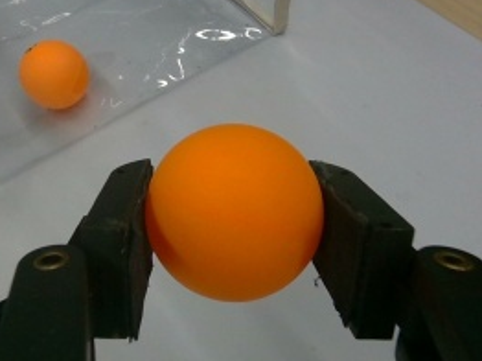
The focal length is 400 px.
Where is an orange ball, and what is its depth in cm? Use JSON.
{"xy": [232, 201], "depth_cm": 6.7}
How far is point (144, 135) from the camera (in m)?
0.241
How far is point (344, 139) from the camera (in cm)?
23.8
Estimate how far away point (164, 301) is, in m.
0.192
